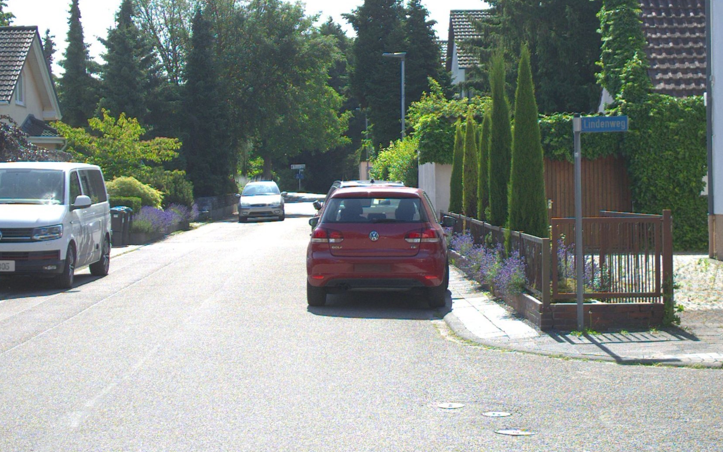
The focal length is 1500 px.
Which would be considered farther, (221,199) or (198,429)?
(221,199)

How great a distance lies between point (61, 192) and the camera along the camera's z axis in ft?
78.6

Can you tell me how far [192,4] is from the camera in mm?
67176

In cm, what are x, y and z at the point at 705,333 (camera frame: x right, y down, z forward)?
(340, 106, 1489)

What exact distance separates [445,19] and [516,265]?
51900 mm

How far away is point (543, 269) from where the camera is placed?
16207 mm

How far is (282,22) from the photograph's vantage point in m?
68.4

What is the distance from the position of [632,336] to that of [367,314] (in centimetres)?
399

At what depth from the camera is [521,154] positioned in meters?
20.0

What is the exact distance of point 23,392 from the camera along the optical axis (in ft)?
37.5

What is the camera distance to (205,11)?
210ft

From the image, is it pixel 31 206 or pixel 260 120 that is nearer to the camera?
pixel 31 206

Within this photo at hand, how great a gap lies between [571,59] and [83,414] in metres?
45.7

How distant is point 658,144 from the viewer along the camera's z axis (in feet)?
95.7

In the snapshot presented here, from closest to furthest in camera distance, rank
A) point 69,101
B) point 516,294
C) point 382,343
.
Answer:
point 382,343 < point 516,294 < point 69,101

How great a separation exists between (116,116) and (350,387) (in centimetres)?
4888

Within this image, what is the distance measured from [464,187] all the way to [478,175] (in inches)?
179

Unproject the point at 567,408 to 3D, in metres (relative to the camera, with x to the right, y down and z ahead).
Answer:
(1.41, 1.24, 10.32)

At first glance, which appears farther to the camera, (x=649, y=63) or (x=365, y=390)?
(x=649, y=63)

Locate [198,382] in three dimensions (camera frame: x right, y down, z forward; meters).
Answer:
(-1.27, 1.21, 11.64)

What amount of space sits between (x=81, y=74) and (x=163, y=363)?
49.4m

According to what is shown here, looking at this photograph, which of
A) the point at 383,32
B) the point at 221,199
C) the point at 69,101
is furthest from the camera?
the point at 383,32

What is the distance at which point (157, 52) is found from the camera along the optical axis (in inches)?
2454
